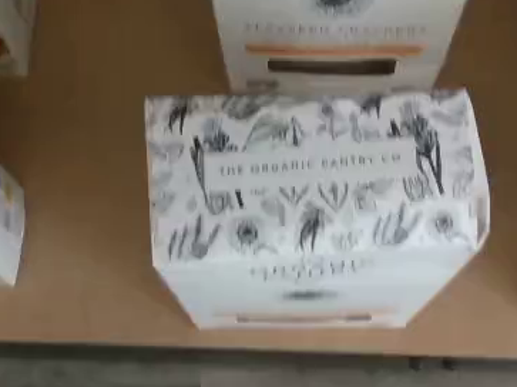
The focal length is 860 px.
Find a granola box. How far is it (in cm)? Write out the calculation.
Pixel: (321, 212)
Endpoints: (151, 213), (489, 208)
Size in pixels = √((489 − 151)² + (213 − 208)²) = 338 px
True size ≈ 12.3 cm
Depth = focal length × true size / size in pixels = 860 × 12.3 / 338 = 31.3 cm
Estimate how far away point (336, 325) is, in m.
0.473
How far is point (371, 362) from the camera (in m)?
0.557
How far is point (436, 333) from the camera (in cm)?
48.9
